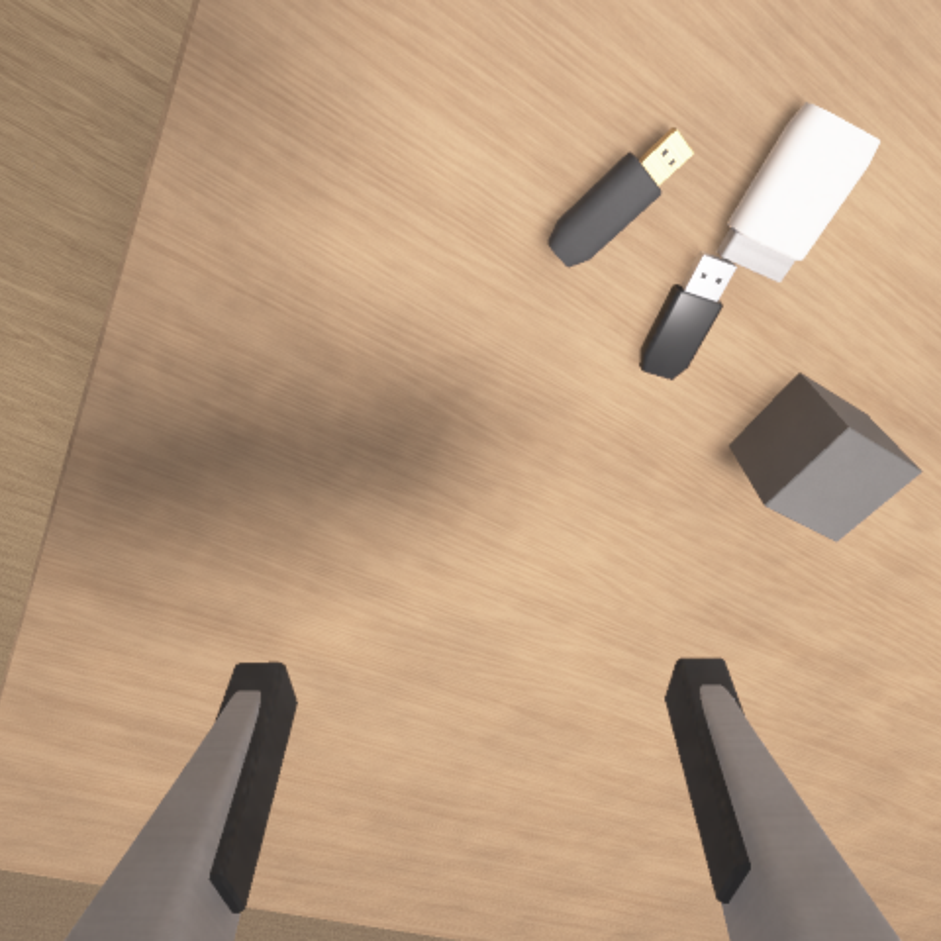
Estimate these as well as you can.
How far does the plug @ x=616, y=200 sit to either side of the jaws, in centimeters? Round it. right by 4 cm
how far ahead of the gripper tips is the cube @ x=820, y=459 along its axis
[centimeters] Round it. roughly 9 cm
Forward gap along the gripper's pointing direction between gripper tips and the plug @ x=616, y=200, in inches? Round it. roughly 5 in
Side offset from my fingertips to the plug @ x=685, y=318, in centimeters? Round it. right by 7 cm
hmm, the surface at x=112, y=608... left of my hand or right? left
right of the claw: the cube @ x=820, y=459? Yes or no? yes
